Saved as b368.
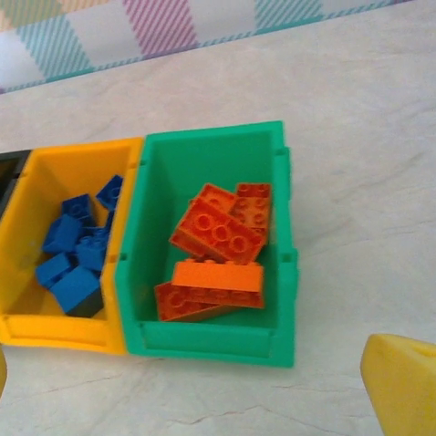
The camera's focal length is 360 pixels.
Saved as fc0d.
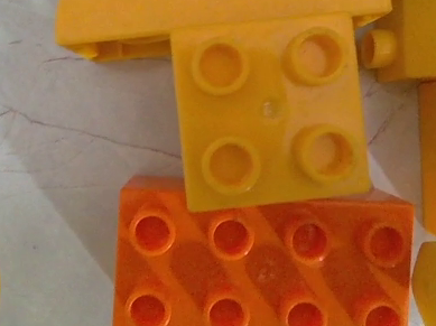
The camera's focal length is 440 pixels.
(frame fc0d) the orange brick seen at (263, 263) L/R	right
